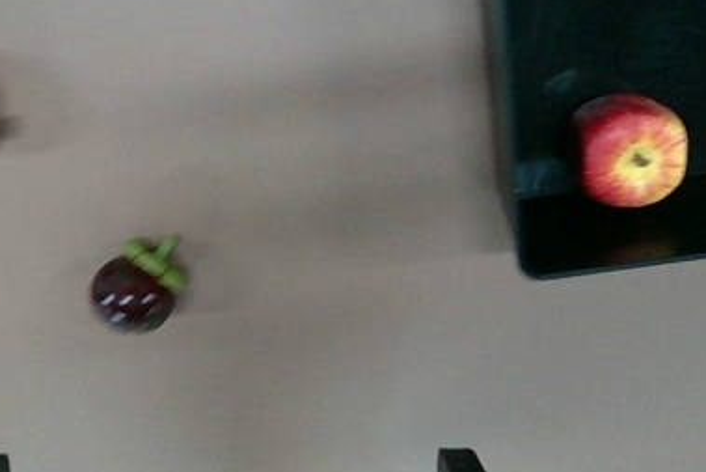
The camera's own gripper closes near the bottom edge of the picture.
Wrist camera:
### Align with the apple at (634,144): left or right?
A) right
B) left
A) right

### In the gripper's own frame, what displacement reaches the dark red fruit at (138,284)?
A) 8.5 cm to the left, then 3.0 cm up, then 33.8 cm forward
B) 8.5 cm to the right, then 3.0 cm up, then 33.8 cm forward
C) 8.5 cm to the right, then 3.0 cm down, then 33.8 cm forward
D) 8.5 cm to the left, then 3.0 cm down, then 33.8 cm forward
D) 8.5 cm to the left, then 3.0 cm down, then 33.8 cm forward

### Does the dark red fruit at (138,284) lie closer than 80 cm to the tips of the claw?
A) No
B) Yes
B) Yes

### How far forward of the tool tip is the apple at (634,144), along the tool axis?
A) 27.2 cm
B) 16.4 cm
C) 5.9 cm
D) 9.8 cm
A) 27.2 cm

